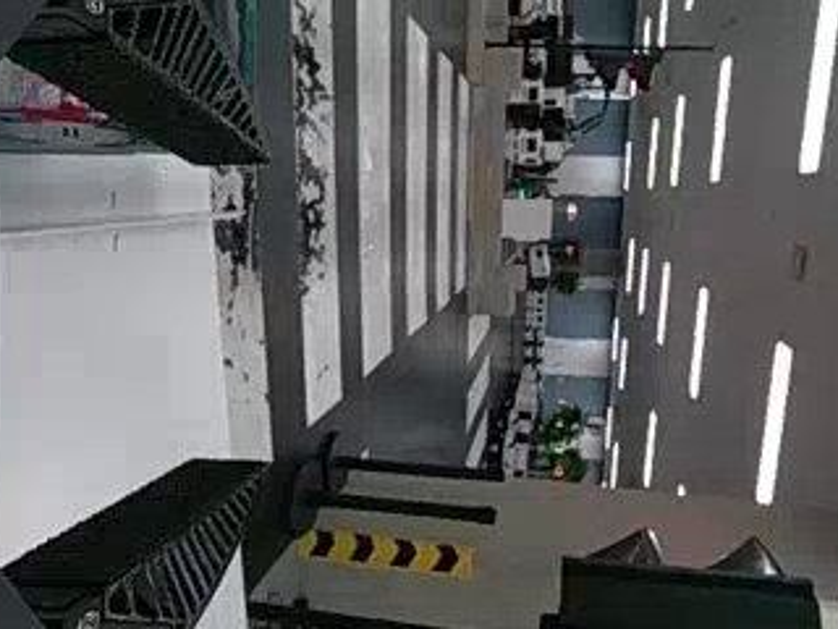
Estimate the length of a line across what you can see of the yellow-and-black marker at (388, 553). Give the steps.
Actual span ≈ 79.7 cm
Opposite edges: (299, 543), (473, 563)
Span in the image = √((473 - 299)² + (563 - 543)²) = 175 px
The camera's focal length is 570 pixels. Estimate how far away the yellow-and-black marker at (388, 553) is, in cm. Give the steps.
Distance from the camera = focal length · actual span / span in the image = 570 · 79.7 / 175 = 259.6 cm
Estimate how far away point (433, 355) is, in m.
5.11
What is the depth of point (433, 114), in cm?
460.2
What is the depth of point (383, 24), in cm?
332.2
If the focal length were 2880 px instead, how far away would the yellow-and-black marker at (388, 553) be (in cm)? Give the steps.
Distance from the camera = focal length · actual span / span in the image = 2880 · 79.7 / 175 = 1311.6 cm
